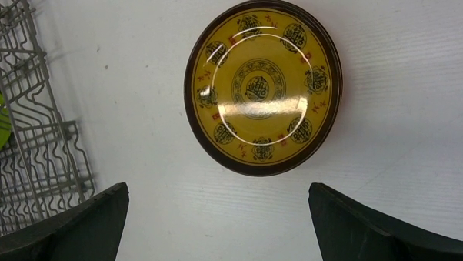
> State the distance between the gripper fingertips and the yellow patterned plate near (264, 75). A rough figure will do.
0.15 m
